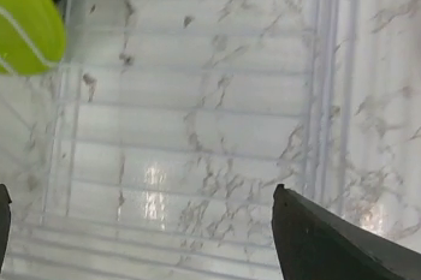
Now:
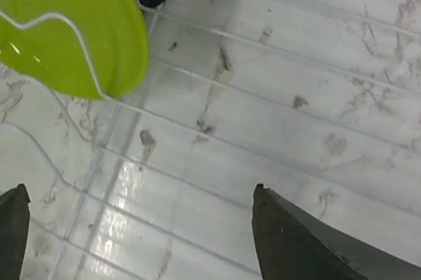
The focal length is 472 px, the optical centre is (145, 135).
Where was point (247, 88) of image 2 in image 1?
[150, 23]
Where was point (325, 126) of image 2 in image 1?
[209, 33]
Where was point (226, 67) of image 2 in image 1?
[132, 13]
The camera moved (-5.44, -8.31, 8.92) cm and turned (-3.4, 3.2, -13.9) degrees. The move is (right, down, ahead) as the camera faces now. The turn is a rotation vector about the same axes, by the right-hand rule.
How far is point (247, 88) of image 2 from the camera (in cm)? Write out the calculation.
Match in image 1: (150, 23)
Lens distortion: small
Corrected for the turn = (150, 23) rotated by (3.4, -3.2, 13.9) degrees = (154, -5)
Parallax in x = 154 - 247 = -93 px
Pixels from centre = 154 - 145 = 9 px
Depth = (focal length × move right - pixels from centre × move ahead) / parallax = (472 × (-5.44) - 9 × 8.92) / (-93) = (-2567.68 - 80.28) / (-93) = -2647.96 / (-93) = 28.5 cm
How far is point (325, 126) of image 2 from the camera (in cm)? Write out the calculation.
Match in image 1: (209, 33)
Lens distortion: small
Corrected for the turn = (209, 33) rotated by (3.4, -3.2, 13.9) degrees = (209, 20)
Parallax in x = 209 - 325 = -116 px
Pixels from centre = 209 - 145 = 64 px
Depth = (focal length × move right - pixels from centre × move ahead) / parallax = (472 × (-5.44) - 64 × 8.92) / (-116) = (-2567.68 - 570.88) / (-116) = -3138.56 / (-116) = 27.1 cm
